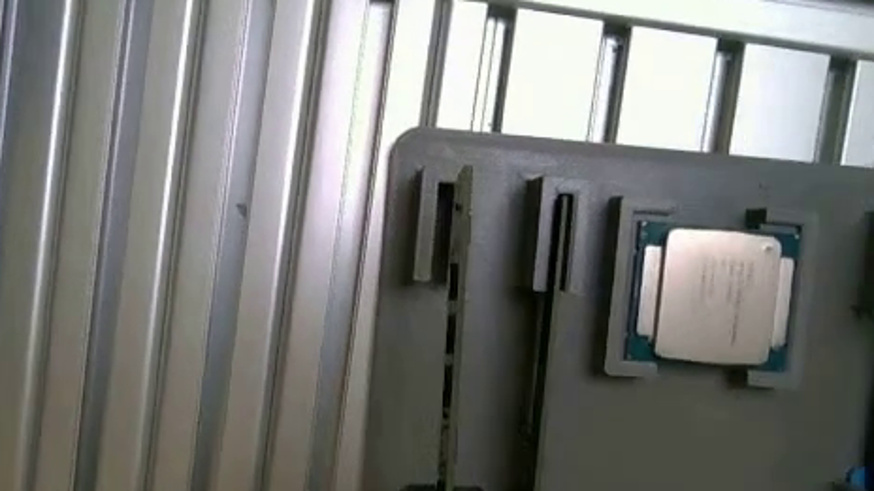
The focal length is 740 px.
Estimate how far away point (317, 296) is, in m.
0.251
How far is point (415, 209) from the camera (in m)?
0.242
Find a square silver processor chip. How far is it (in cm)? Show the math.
Location: (718, 285)
Opposite edges: (712, 364), (724, 233)
Size in pixels = √((724 − 712)² + (364 − 233)²) = 132 px
Actual size ≈ 4.1 cm
Distance from the camera = focal length × actual size ÷ size in pixels = 740 × 4.1 ÷ 132 = 23.0 cm
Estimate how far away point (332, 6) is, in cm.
24.7
